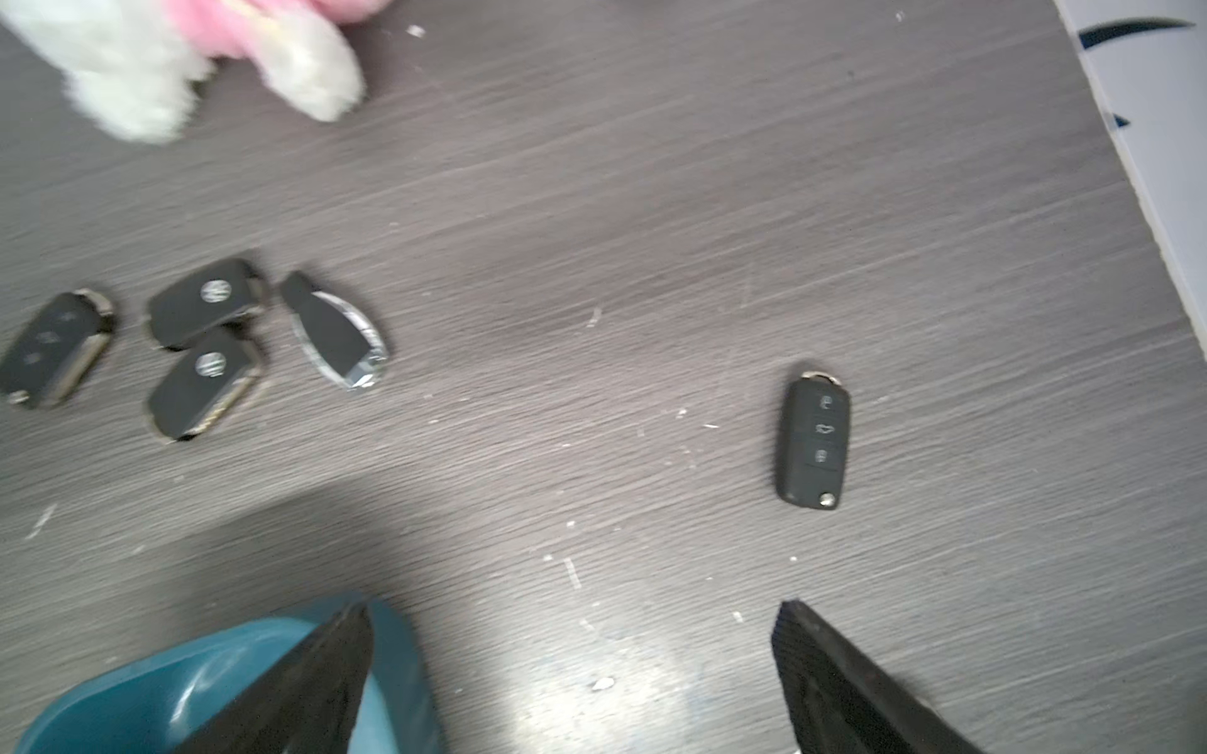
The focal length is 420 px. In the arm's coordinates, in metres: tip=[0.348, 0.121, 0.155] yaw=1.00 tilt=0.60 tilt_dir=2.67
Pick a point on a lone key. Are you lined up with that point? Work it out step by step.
Lone key: pixel (813, 443)
Where the gripper would land if lowered vertically: (606, 511)
Offset right in the picture ≈ 0.110 m
Offset up in the picture ≈ 0.036 m
Picture right, in the arm's axes = (cos(yaw), sin(yaw)) = (cos(1.00), sin(1.00)) = (0.540, 0.841)
Picture up, in the arm's axes = (-sin(yaw), cos(yaw)) = (-0.841, 0.540)
Move = offset right × picture right + offset up × picture up = 0.110 × (0.540, 0.841) + 0.036 × (-0.841, 0.540) = (0.029, 0.112) m
Goal = tip + move = (0.348, 0.121) + (0.029, 0.112) = (0.377, 0.233) m
Distance to move = √(0.029² + 0.112²) = 0.116 m
Lined up (within 0.02 m)? 0.116 ≥ 0.02, so no
